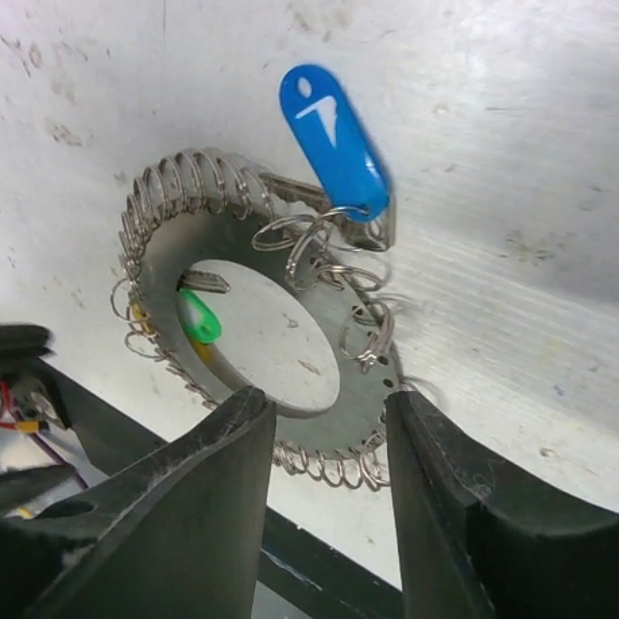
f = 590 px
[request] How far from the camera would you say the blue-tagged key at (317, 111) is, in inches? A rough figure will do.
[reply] about 7 in
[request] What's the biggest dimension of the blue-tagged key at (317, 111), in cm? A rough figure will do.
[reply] about 5 cm
